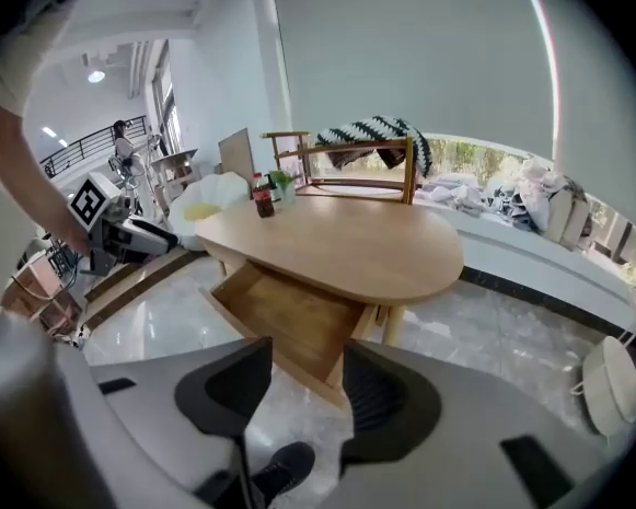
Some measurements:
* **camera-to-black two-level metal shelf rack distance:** can't see any black two-level metal shelf rack
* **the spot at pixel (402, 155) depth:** 29 in
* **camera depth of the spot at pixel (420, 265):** 11 in
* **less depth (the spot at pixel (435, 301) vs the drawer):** the drawer
